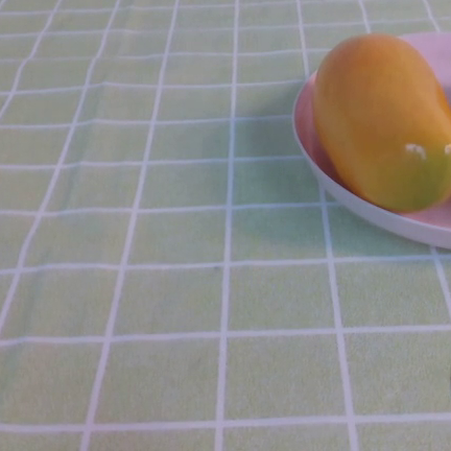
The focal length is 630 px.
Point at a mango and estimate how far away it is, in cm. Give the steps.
Location: (393, 140)
Opposite edges: (324, 152), (445, 97)
Apparent size = √((445 − 324)² + (152 − 97)²) = 133 px
Actual size ≈ 6.2 cm
Depth = focal length × actual size / apparent size = 630 × 6.2 / 133 = 29.4 cm
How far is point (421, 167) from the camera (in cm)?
26.6
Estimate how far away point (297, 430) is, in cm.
22.9
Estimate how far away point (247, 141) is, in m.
0.363
